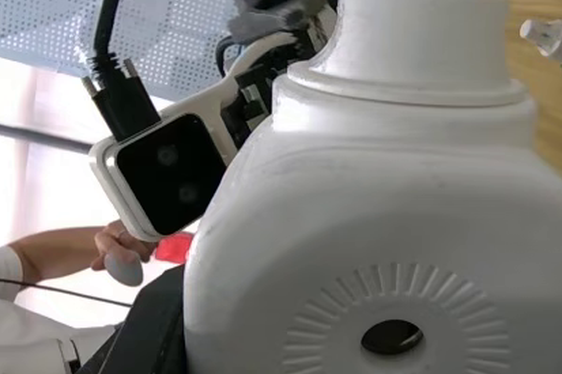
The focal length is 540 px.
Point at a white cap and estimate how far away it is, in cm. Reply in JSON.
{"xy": [558, 40], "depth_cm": 37.7}
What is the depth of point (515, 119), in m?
0.066
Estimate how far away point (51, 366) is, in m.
0.328
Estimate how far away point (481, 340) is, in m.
0.069
